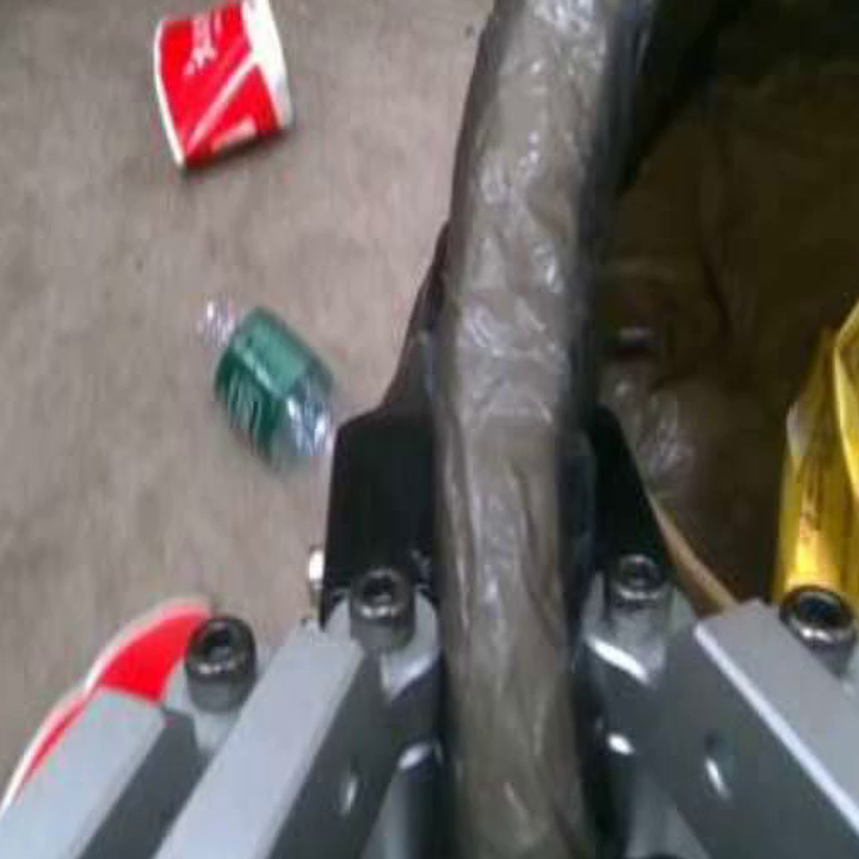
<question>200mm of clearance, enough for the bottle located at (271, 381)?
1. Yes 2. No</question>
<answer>1</answer>
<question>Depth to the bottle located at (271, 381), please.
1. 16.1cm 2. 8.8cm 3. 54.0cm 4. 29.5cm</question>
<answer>3</answer>
